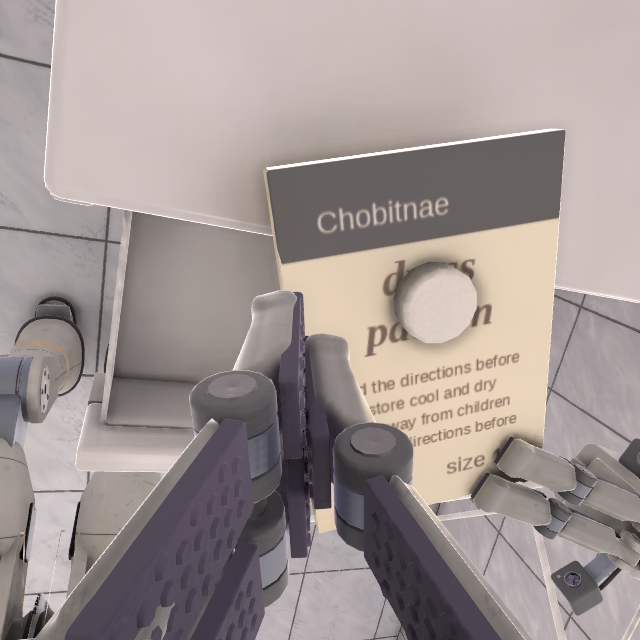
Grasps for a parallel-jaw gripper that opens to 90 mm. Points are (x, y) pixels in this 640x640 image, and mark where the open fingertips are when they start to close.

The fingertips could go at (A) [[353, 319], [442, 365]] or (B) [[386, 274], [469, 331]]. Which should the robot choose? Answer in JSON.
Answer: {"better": "B", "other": "slips"}

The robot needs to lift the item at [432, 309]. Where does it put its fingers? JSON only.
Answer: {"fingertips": [[392, 347], [472, 248]]}

